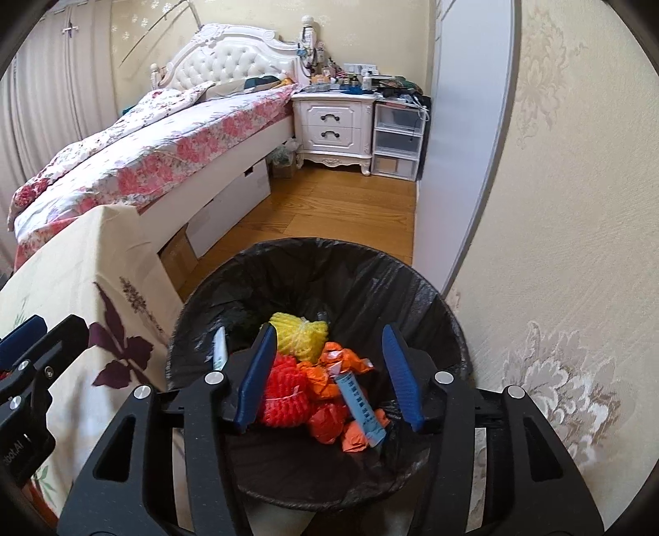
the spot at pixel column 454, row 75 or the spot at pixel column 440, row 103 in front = spot at pixel column 454, row 75
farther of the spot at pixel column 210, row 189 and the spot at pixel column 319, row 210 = spot at pixel column 319, row 210
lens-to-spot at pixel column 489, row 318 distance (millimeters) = 206
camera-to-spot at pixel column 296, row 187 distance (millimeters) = 1528
